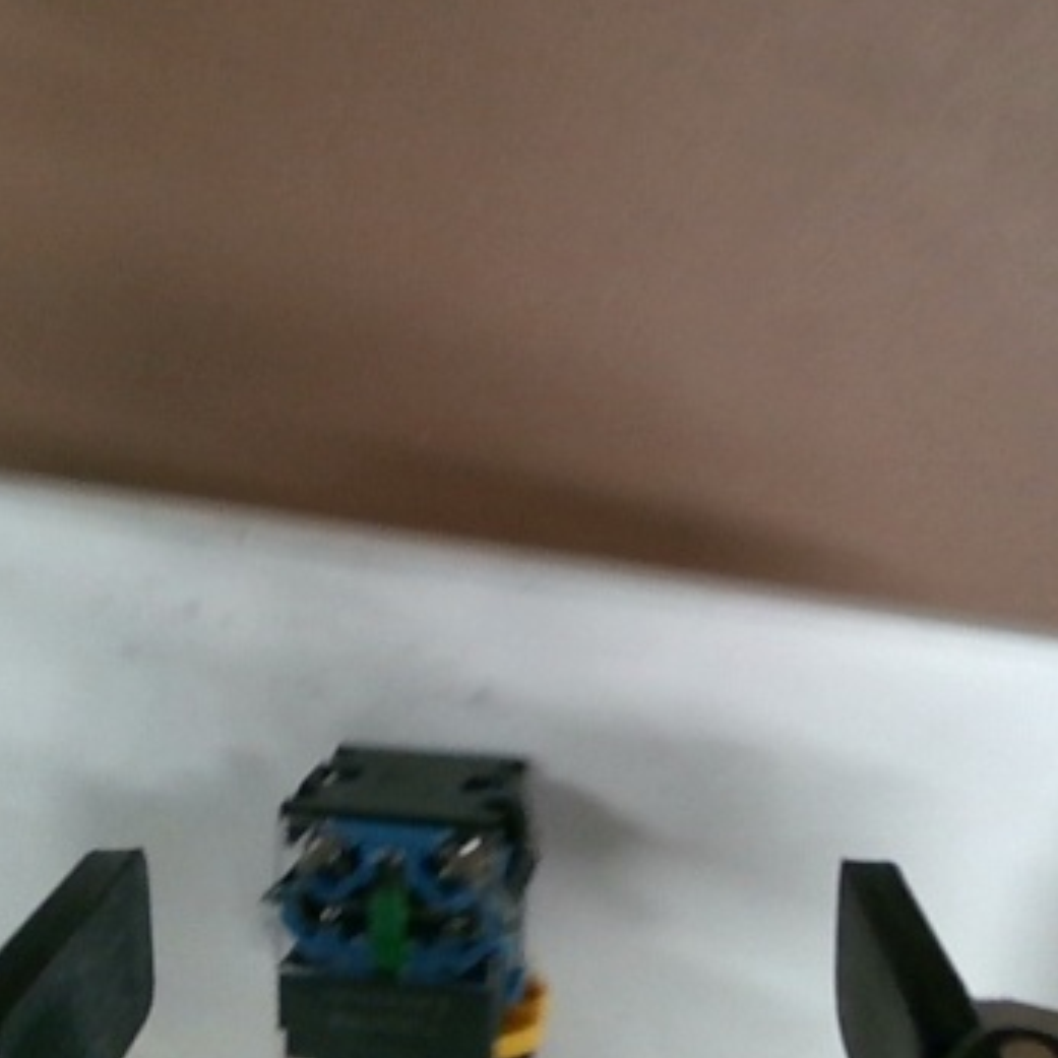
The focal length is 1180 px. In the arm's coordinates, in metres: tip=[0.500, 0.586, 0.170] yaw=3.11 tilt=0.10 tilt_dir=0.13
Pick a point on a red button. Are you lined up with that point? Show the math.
Red button: pixel (407, 907)
Spot straight below the gripper: (527, 806)
Offset right in the picture ≈ -0.018 m
Offset up in the picture ≈ -0.011 m
Picture right, in the arm's axes = (cos(yaw), sin(yaw)) = (cos(3.11), sin(3.11)) = (-1.000, 0.032)
Picture up, in the arm's axes = (-sin(yaw), cos(yaw)) = (-0.032, -1.000)
Move = offset right × picture right + offset up × picture up = -0.018 × (-1.000, 0.032) + (-0.011) × (-0.032, -1.000) = (0.018, 0.010) m
Target = tip + move = (0.500, 0.586) + (0.018, 0.010) = (0.518, 0.596) m
Distance to move = √(0.018² + 0.010²) = 0.021 m
Lined up (within 0.02 m)? 0.021 ≥ 0.02, so no
